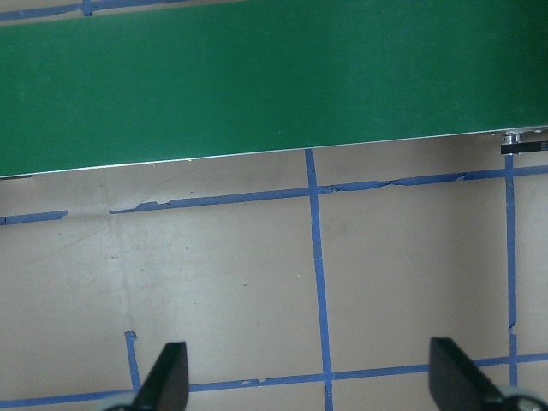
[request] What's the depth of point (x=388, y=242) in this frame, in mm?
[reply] Maybe 492mm.
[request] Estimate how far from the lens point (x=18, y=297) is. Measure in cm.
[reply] 50.0cm from the camera.
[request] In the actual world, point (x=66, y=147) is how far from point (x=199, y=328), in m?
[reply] About 0.265m.
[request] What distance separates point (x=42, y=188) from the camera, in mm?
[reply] 484mm or so.
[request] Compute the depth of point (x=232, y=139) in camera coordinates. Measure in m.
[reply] Approximately 0.403m.
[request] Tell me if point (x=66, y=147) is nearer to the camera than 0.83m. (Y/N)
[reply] Y
